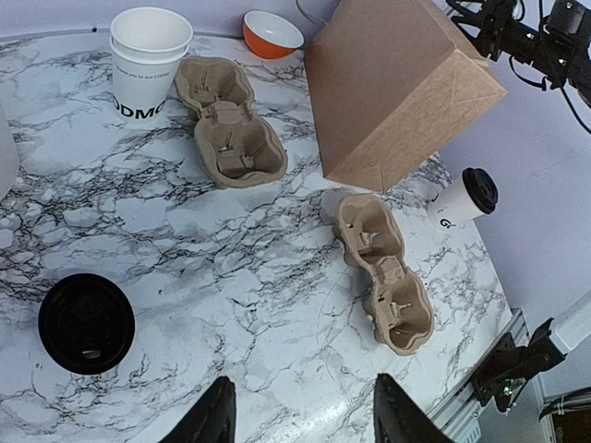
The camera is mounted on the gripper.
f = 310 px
Needed: the hand-frame displacement taking the fingertips to the lidless white cup seen at x=150, y=37.
=> 16.7 centimeters to the left, 16.4 centimeters up and 27.1 centimeters forward
